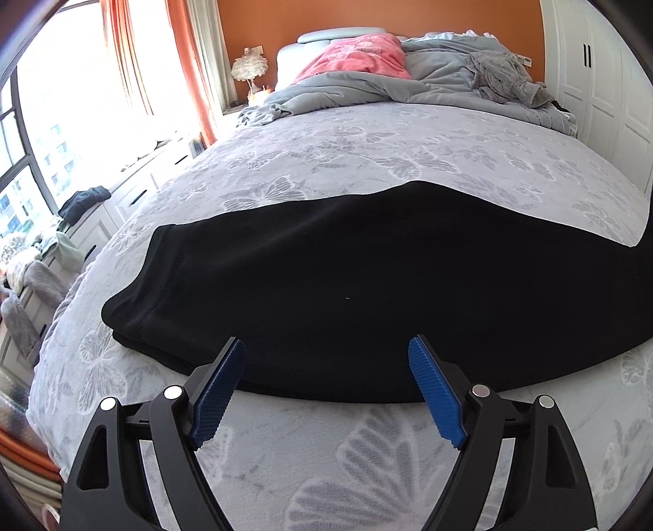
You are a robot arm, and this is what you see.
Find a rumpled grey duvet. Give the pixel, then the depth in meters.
(408, 89), 0.81 m
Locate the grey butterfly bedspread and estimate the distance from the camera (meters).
(367, 155), 0.42 m
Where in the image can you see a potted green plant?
I can't see the potted green plant here.
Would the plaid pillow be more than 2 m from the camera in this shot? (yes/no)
I can't tell, because I don't see any plaid pillow.
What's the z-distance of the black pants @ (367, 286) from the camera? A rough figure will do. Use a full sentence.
The distance from the camera to the black pants @ (367, 286) is 0.20 m.
